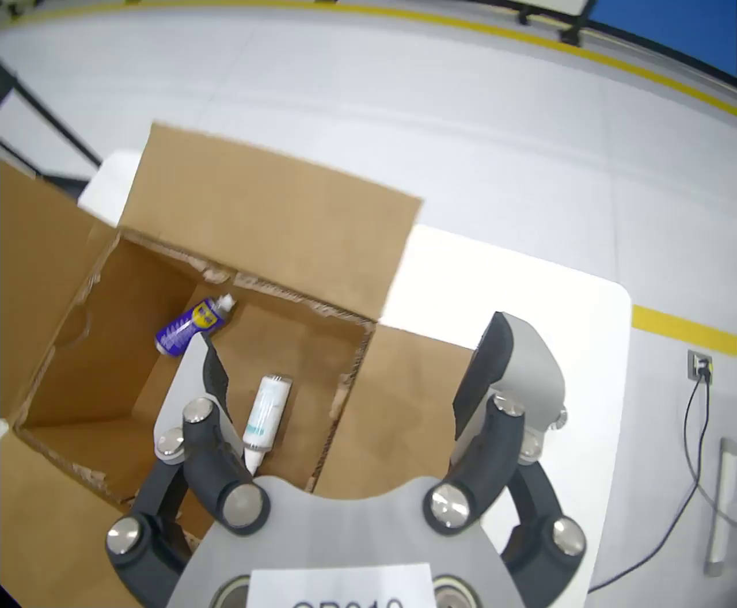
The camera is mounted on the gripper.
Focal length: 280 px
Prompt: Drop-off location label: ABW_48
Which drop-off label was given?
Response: The drop-off label is ABW_48.

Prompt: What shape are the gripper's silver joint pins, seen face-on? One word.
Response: Round

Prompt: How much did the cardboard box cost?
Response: Can't tell from the photo.

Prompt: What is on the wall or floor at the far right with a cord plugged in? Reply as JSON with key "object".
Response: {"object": "power outlet"}

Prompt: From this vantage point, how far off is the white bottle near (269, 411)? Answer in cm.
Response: 35

